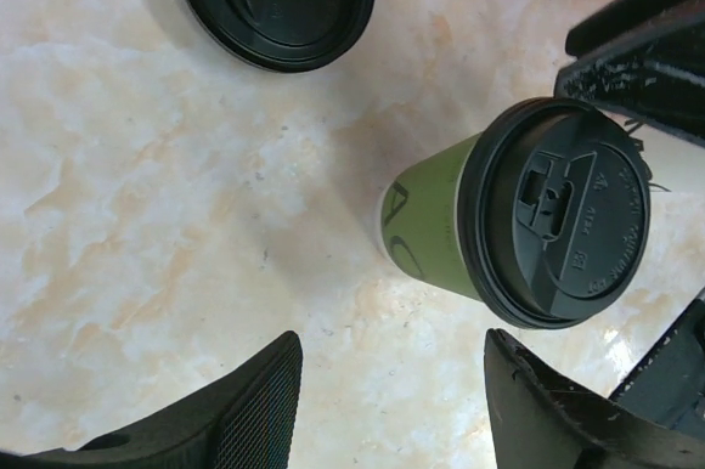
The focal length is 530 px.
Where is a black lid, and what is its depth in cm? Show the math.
Location: (288, 26)
Opposite edges: (206, 27), (365, 27)
Size in the image = 365 − 206 = 159 px
Actual size ≈ 7.5 cm
Depth = focal length × actual size / size in the image = 530 × 7.5 / 159 = 25.0 cm
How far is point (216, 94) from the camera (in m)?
0.250
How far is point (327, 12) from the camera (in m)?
0.260
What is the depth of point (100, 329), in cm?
23.4
